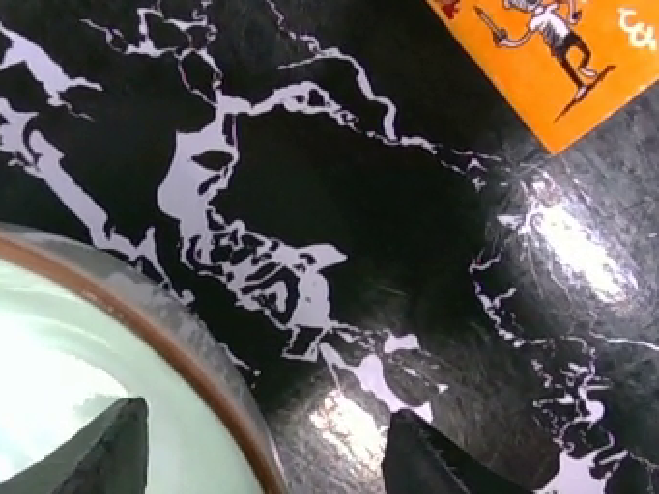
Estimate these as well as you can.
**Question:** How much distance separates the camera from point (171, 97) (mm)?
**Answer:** 156mm

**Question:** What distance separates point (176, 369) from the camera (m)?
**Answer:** 0.103m

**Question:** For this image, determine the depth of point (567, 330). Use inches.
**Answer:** 6.4in

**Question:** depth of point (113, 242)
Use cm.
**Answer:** 16.7cm

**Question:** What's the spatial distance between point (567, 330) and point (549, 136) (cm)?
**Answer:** 5.1cm

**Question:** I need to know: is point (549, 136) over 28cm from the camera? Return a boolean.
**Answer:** false

